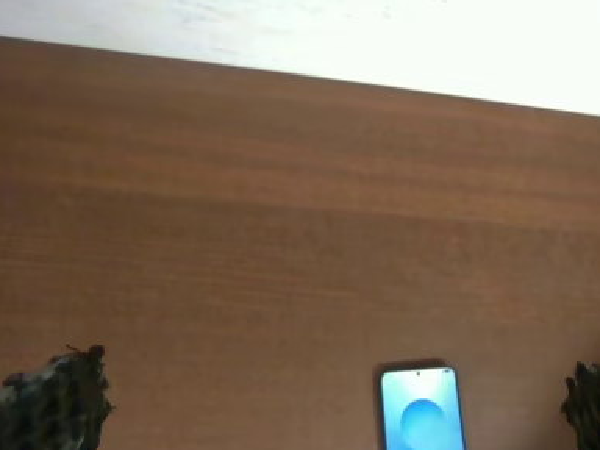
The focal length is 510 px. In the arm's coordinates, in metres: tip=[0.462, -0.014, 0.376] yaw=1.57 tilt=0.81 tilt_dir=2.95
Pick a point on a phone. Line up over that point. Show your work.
Phone: at (421, 405)
Spot straight below the gripper: (262, 384)
Gap right in the picture: about 0.146 m
Gap up in the picture: about -0.018 m
Picture right, in the arm's axes = (cos(yaw), sin(yaw)) = (cos(1.57), sin(1.57)) = (0.001, 1.000)
Picture up, in the arm's axes = (-sin(yaw), cos(yaw)) = (-1.000, 0.001)
Move = gap right * picture right + gap up * picture up = 0.146 * (0.001, 1.000) + (-0.018) * (-1.000, 0.001) = (0.018, 0.146) m
New position = tip + move = (0.462, -0.014) + (0.018, 0.146) = (0.480, 0.132) m
Length of the move = sqrt(0.018^2 + 0.146^2) = 0.147 m
Lined up already (within 0.02 m)? 0.147 >= 0.02, so no
